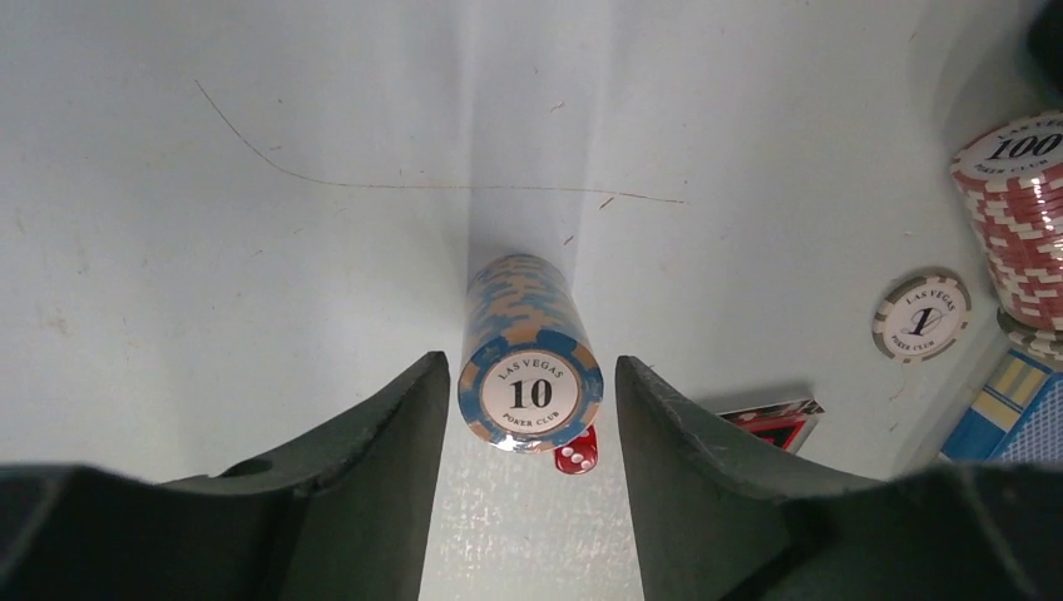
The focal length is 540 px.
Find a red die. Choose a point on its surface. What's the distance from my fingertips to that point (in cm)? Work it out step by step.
Where the fingertips would meet: at (526, 366), depth ≈ 14.9 cm
Red die: at (569, 466), depth ≈ 22.0 cm
Forward = object depth - fingertip depth = 22.0 - 14.9 = 7.1 cm
Right of the fingertips ≈ 1.6 cm
Down from the fingertips ≈ 5.0 cm
Straight-line distance = sqrt(forward^2 + right^2 + down^2) = sqrt(7.1^2 + 1.6^2 + 5.0^2) = 8.8 cm
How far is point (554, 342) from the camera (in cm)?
14.2
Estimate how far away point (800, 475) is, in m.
0.069
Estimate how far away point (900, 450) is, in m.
0.253
